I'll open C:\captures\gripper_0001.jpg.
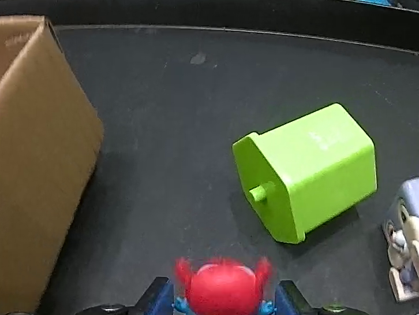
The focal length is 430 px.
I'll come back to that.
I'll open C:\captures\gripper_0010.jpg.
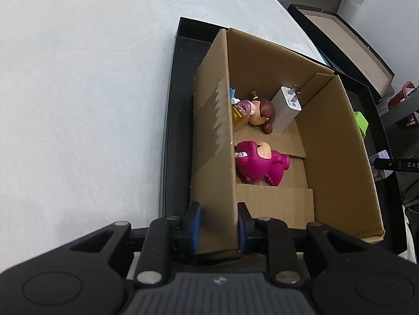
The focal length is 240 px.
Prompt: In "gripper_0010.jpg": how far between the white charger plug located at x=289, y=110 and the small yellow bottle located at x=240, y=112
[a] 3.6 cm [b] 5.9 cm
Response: b

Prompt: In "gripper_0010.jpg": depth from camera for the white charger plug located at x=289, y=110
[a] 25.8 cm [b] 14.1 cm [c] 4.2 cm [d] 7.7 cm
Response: a

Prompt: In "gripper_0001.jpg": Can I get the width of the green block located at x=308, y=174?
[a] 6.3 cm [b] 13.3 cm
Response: a

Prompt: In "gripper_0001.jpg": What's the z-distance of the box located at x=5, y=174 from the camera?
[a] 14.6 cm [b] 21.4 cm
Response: a

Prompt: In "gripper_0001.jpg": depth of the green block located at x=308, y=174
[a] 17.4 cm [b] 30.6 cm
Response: a

